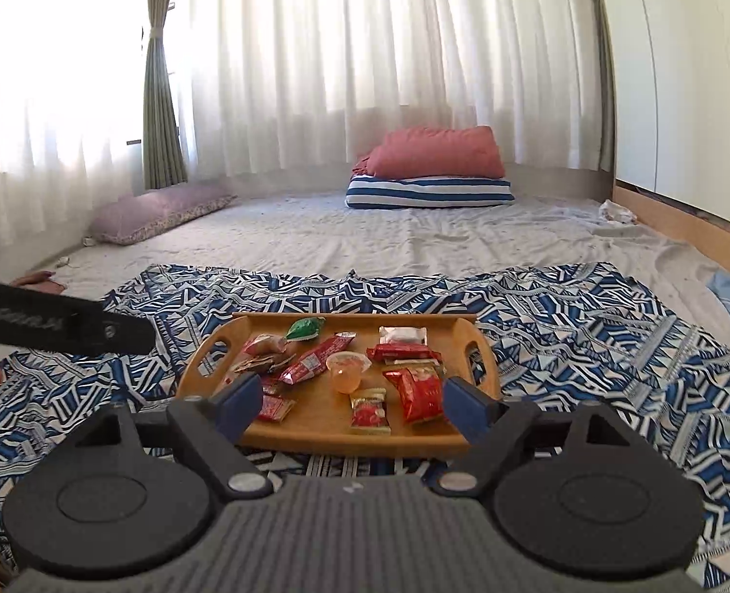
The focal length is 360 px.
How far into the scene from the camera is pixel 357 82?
1.483m

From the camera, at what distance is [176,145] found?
5.185ft

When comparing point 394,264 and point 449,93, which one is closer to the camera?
point 394,264

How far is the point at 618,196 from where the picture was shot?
129.0cm

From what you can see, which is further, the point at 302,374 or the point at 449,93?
the point at 449,93

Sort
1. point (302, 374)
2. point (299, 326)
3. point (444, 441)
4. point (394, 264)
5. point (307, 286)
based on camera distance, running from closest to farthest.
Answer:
1. point (444, 441)
2. point (302, 374)
3. point (299, 326)
4. point (307, 286)
5. point (394, 264)

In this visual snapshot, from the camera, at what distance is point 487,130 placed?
133.2cm

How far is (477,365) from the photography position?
1.440 feet

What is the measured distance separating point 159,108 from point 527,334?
6.172 feet

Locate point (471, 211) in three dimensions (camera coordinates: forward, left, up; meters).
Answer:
(1.214, -0.375, 0.298)

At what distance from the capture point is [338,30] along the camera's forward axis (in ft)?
4.487

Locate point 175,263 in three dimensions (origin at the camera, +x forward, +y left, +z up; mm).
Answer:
(896, 520, 91)

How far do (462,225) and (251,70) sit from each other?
1306 millimetres

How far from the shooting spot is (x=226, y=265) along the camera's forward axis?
2.751 feet

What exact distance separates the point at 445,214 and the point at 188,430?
1244mm

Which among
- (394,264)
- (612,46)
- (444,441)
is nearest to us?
(444,441)

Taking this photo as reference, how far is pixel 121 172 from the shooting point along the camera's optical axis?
1.383 meters

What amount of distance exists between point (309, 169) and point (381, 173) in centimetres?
49.9

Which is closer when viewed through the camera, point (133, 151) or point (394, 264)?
point (394, 264)

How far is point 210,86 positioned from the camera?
151.7cm

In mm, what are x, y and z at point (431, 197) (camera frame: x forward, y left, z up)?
(1288, -248, 364)

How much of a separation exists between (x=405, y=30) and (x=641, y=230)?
51.80 inches

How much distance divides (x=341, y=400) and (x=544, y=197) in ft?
4.833
